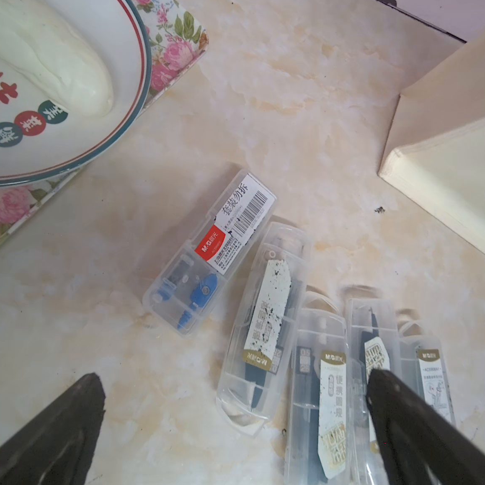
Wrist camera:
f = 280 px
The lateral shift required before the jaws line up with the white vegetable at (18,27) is 0.123 m left.
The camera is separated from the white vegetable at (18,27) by 0.160 m.
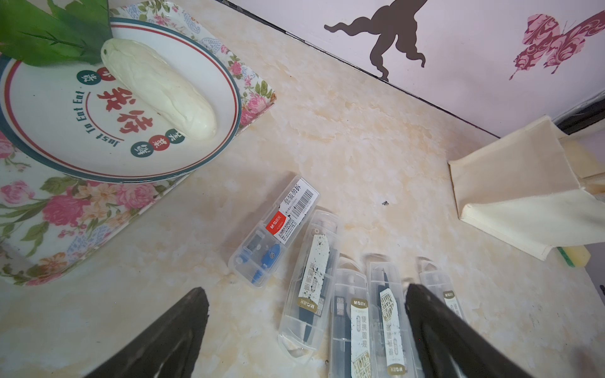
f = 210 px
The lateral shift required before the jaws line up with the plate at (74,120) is 0.214 m left.
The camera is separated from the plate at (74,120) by 0.196 m.
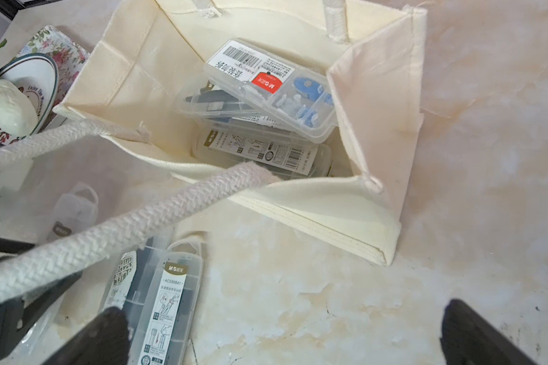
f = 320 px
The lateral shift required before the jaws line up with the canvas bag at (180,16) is 0.092 m left.
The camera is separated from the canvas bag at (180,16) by 0.275 m.
